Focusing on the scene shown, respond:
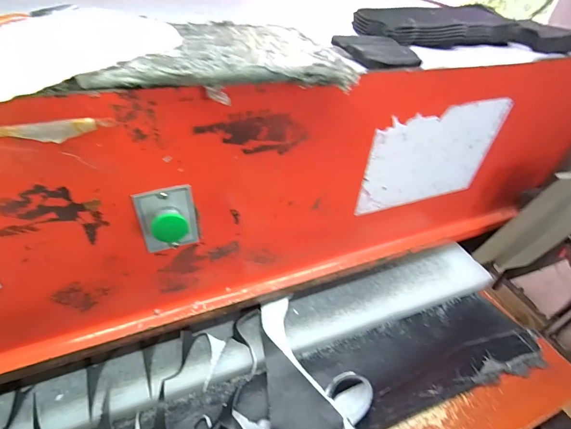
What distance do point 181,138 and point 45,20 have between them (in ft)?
0.549

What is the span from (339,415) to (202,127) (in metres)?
0.408

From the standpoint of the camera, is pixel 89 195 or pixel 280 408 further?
pixel 280 408

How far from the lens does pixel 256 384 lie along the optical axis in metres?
0.493

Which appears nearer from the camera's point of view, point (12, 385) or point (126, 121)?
point (126, 121)

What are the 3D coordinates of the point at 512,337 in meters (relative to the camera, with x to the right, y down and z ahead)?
(0.405, 0.219, 0.578)

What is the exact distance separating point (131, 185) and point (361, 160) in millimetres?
290

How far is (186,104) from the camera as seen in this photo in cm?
30.7

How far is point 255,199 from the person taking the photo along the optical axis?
41.6 cm

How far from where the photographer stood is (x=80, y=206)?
331 mm

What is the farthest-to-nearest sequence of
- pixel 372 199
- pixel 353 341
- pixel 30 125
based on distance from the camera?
pixel 353 341
pixel 372 199
pixel 30 125

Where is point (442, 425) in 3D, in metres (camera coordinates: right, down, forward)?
(0.222, 0.298, 0.459)

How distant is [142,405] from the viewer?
44.5 cm

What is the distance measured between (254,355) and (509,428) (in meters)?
0.378

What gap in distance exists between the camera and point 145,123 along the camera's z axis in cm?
30.5

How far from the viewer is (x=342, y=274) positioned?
579 mm

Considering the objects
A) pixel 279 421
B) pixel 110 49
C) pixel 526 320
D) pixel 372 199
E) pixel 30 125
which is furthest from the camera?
pixel 526 320

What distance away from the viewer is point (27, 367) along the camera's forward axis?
42.0 centimetres

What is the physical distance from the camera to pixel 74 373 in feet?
1.509

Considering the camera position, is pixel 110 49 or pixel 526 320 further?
pixel 526 320

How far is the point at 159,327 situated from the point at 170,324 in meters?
0.015

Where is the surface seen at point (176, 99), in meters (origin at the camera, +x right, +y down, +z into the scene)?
(-0.101, -0.106, 0.301)

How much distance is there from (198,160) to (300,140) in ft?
0.396
